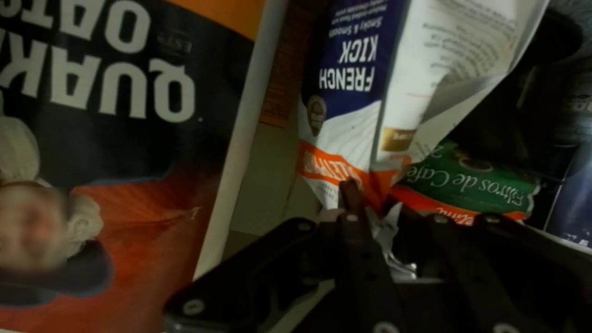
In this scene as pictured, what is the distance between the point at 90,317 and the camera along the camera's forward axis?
5.85 inches

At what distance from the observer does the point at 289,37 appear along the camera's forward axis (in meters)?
0.298

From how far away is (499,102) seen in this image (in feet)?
0.755

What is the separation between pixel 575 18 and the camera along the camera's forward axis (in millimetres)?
207

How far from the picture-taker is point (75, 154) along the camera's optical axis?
13.0cm

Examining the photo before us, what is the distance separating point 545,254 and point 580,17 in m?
0.180

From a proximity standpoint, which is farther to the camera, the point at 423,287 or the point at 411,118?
the point at 411,118

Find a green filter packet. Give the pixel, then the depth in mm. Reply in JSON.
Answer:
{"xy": [467, 181], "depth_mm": 208}

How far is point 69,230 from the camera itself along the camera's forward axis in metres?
0.136

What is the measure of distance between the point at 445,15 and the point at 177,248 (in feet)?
0.479

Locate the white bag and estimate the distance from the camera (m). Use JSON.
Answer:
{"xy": [403, 92], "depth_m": 0.130}

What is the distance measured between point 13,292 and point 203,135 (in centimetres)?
9.7

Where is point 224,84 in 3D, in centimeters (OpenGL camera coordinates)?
(-3.2, 3.6, -14.7)

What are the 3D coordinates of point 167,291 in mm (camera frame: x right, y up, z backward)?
(-62, -59, -161)

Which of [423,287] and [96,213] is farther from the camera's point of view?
[96,213]

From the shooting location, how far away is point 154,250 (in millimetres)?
152

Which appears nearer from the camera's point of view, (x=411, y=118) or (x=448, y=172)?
(x=411, y=118)

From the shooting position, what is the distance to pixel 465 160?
21.0 centimetres

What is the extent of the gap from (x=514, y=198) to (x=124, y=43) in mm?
227
